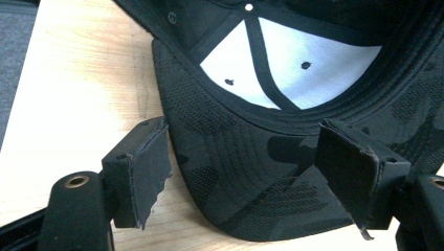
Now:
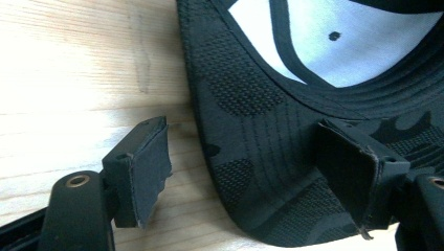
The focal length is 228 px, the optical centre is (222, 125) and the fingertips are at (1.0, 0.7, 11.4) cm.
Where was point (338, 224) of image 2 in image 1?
[298, 223]
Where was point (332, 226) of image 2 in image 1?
[292, 225]
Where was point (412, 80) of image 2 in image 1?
[354, 103]
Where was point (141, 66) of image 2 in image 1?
[142, 96]
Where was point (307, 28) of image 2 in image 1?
[283, 60]
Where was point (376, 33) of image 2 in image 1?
[338, 63]
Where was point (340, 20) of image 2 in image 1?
[310, 52]
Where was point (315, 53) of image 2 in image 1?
[290, 80]
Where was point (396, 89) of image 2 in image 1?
[340, 110]
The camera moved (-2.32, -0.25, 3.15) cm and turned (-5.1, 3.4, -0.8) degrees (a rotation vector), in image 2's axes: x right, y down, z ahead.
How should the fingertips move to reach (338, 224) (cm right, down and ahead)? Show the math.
In image 1: (298, 223)
Lens distortion: small
Corrected for the turn = (298, 223) rotated by (5.1, -3.4, 0.8) degrees = (280, 199)
Parallax in x = 280 - 338 = -58 px
Pixels from centre = 280 - 222 = 58 px
Depth = (focal length * move right - pixels from centre * move ahead) / parallax = (228 * (-2.32) - 58 * 3.15) / (-58) = (-528.96 - 182.7) / (-58) = -711.66 / (-58) = 12.3 cm
Right of the camera ~ 6.4 cm
Down from the camera ~ 5.4 cm
From the fingertips = (right, down, depth) - fingertips = (6.4, 5.4, 12.3) - (1.0, 0.7, 11.4) = (5.4, 4.7, 0.9) cm
If I closed now, would that point be between the fingertips? no
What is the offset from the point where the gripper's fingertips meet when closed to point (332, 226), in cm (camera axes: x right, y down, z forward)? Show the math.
In image 1: (292, 225)
Lens distortion: small
Corrected for the turn = (292, 225) rotated by (5.1, -3.4, 0.8) degrees = (274, 201)
Parallax in x = 274 - 332 = -58 px
Pixels from centre = 274 - 222 = 52 px
Depth = (focal length * move right - pixels from centre * move ahead) / parallax = (228 * (-2.32) - 52 * 3.15) / (-58) = (-528.96 - 163.8) / (-58) = -692.76 / (-58) = 11.9 cm
Right of the camera = (x - centre x) * depth / focal length = (332 - 222) * 11.9 / 228 = 5.7 cm
Down from the camera = (y - centre y) * depth / focal length = (226 - 125) * 11.9 / 228 = 5.3 cm
From the fingertips = (right, down, depth) - fingertips = (5.7, 5.3, 11.9) - (1.0, 0.7, 11.4) = (4.7, 4.6, 0.5) cm
If I closed now, would that point be between the fingertips? no
